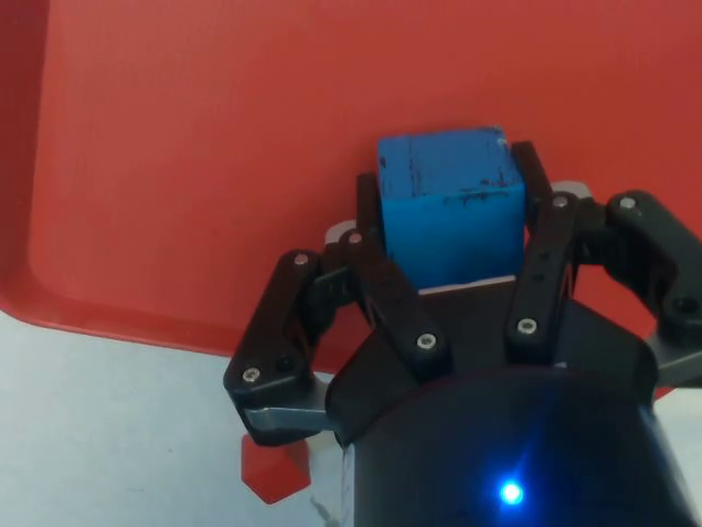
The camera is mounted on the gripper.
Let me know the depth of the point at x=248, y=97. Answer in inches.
about 10.9 in
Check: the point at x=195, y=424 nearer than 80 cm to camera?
yes
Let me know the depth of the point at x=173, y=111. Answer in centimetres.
about 27.6 cm
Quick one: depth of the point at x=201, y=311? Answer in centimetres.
about 32.5 cm
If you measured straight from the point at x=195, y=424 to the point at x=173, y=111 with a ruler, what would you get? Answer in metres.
about 0.177 m
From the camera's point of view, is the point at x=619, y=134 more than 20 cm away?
yes
